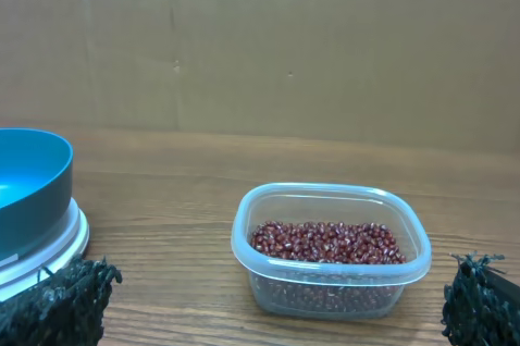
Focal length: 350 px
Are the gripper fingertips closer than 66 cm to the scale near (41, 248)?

Yes.

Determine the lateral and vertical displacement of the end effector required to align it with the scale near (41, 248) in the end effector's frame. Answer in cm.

Left: 20.3 cm; down: 12.6 cm.

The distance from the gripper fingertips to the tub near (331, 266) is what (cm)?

16.7 cm.

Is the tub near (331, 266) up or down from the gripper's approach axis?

Down.

